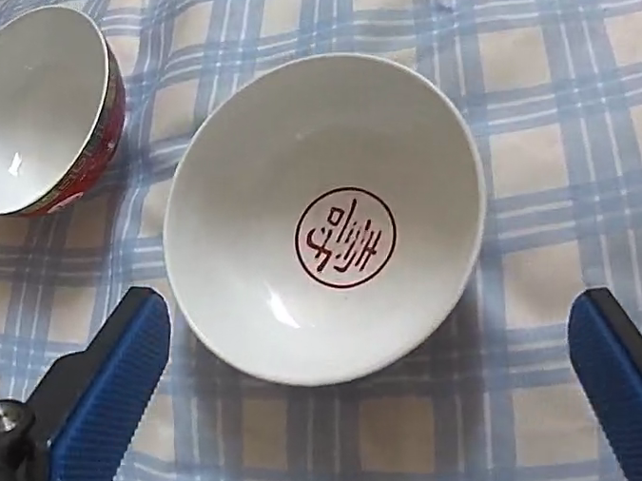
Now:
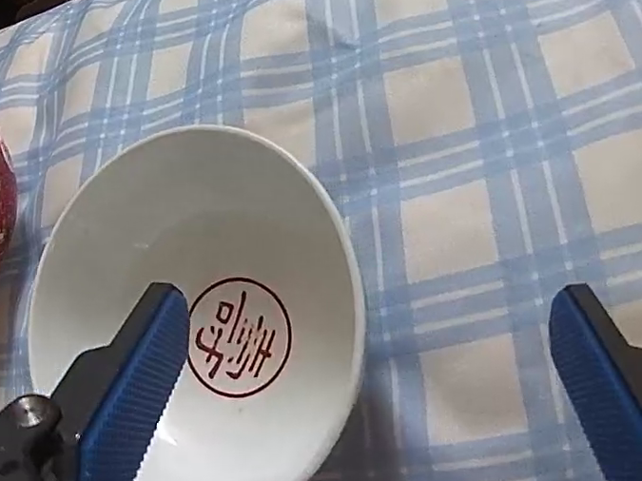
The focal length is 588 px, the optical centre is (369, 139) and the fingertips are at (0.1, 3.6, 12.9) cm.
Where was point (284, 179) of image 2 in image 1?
[417, 101]
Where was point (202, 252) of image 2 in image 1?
[321, 164]
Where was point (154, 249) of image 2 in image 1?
[279, 159]
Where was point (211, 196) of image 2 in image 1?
[343, 114]
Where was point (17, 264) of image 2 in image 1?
[116, 176]
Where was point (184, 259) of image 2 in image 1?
[304, 169]
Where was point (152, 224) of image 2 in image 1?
[282, 137]
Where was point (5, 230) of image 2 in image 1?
[114, 142]
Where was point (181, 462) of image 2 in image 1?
[291, 340]
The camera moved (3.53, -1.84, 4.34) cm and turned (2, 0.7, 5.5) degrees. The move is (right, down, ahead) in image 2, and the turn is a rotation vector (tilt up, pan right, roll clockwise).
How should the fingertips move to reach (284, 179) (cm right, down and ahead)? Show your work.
Same point in image 1: (417, 101)
Lens distortion: small
Corrected for the turn = (417, 101) rotated by (-2, -0.7, -5.5) degrees = (407, 117)
Disparity in x = 407 - 284 = 123 px
Pixels from centre = 407 - 369 = 38 px
Depth = (focal length * move right - pixels from centre * move ahead) / disparity = (588 * 3.53 - 38 * 4.34) / 123 = (2075.64 - 164.92) / 123 = 1910.72 / 123 = 15.5 cm
Right of the camera = (x - centre x) * depth / focal length = (284 - 369) * 15.5 / 588 = -2.2 cm
Down from the camera = (y - centre y) * depth / focal length = (179 - 139) * 15.5 / 588 = 1.1 cm
From the fingertips = (right, down, depth) - fingertips = (-2.2, 1.1, 15.5) - (0.1, 3.6, 12.9) = (-2.3, -2.5, 2.6) cm
Is that point where the fingertips would close? no
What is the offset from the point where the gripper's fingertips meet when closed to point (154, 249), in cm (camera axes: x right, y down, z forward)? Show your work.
Same point in image 1: (279, 159)
Lens distortion: too large to triangulate
Depth ≈ 18.5 cm
Right of the camera ≈ -7.2 cm
Down from the camera ≈ 3.7 cm
From the fingertips = (right, down, depth) - fingertips = (-7.2, 3.7, 18.5) - (0.1, 3.6, 12.9) = (-7.3, 0.1, 5.6) cm
Is that point where the fingertips would close? no
